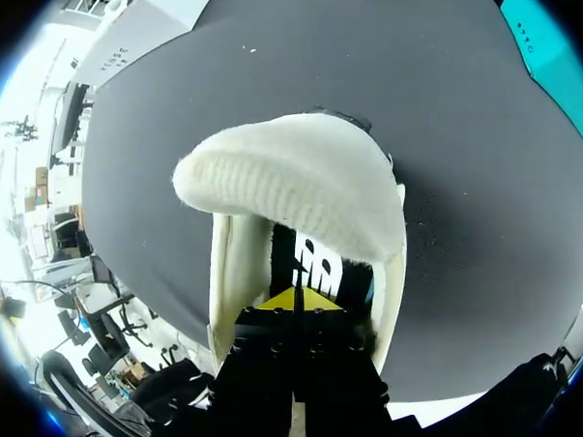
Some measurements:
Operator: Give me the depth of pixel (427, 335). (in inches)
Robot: About 5.2 in from the camera.
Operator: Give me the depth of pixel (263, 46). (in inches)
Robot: About 5.3 in from the camera.
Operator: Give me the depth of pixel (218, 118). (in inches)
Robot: About 6.2 in from the camera.
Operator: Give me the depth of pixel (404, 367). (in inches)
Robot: About 5.6 in from the camera.
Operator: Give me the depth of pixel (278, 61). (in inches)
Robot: About 5.3 in from the camera.
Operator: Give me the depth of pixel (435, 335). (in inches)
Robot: About 5.1 in from the camera.
